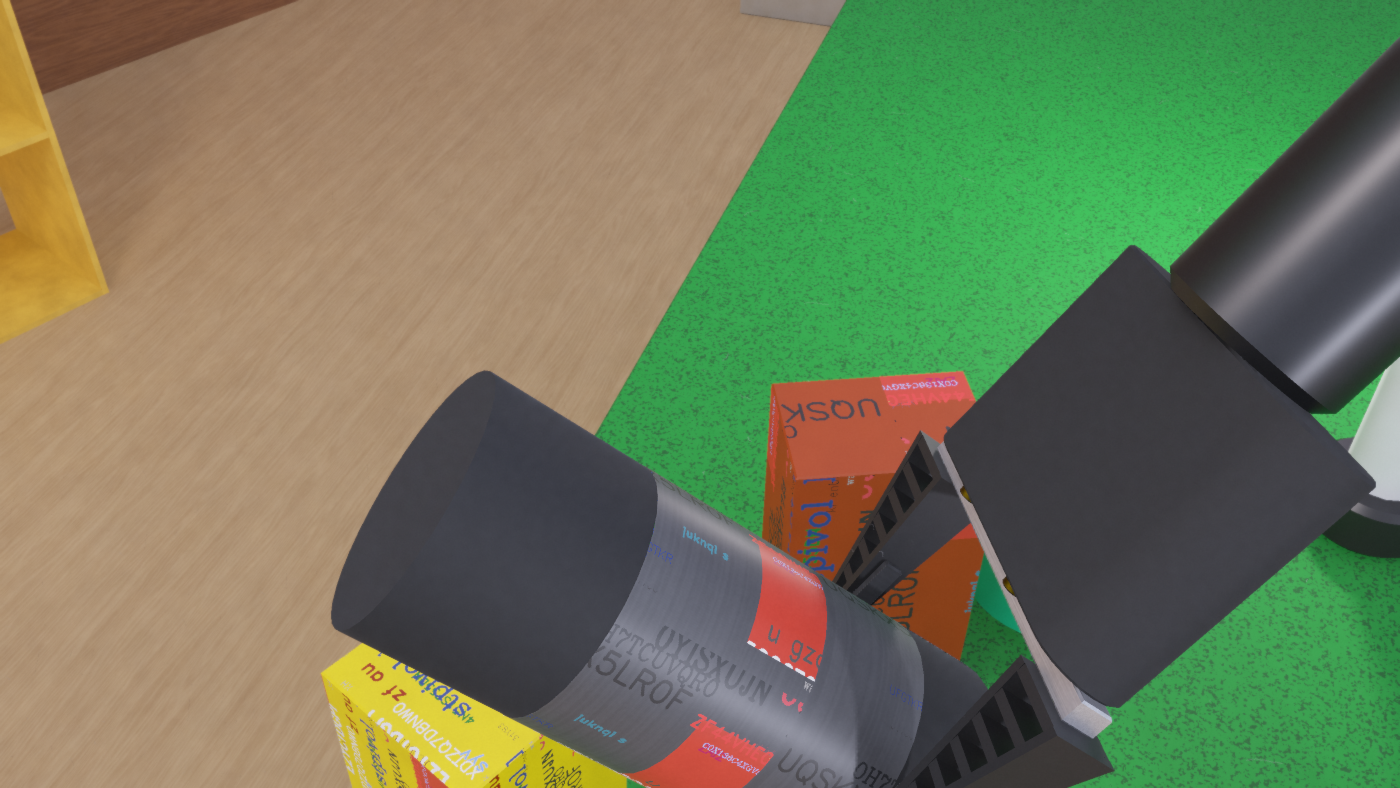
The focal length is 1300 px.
Query: What's the distance to point [1080, 255] from the camera position in centimeters? Roughly is fine. Return JSON.
Result: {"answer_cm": 99}
Query: How far is point [950, 313] from me, looking through this camera in centimeters? Roughly is fine. Return JSON.
Result: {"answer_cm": 93}
Query: Relative to point [745, 518], how far back does point [830, 7] sit in centimeters? Roughly is fine. Return JSON.
Result: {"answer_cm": 219}
Query: How far away from the viewer does point [1391, 526] sit in centimeters? Roughly is fine. Return JSON.
Result: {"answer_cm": 73}
